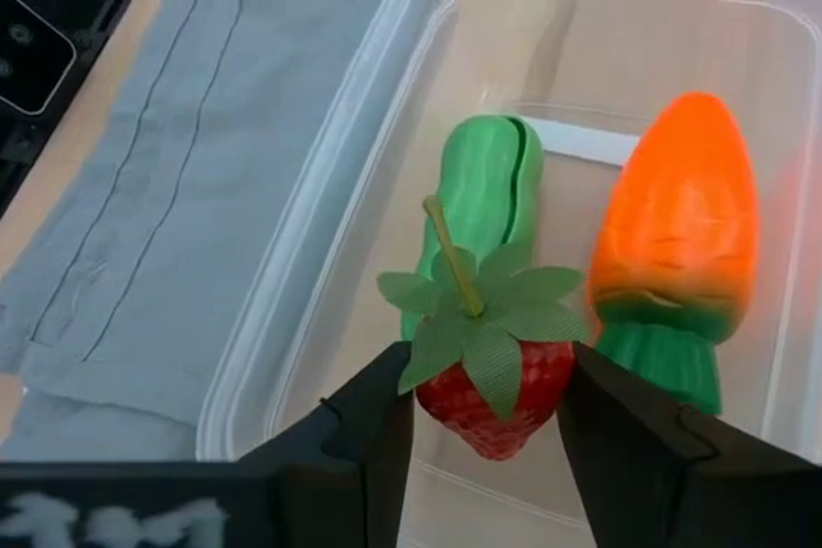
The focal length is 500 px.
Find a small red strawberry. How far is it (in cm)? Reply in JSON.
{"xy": [492, 360], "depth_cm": 8.3}
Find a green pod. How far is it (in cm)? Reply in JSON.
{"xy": [492, 149], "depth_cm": 14.5}
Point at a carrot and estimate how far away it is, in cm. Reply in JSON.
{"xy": [672, 268], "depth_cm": 11.1}
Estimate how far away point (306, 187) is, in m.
0.180
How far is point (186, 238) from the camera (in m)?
0.185
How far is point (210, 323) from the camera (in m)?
0.167
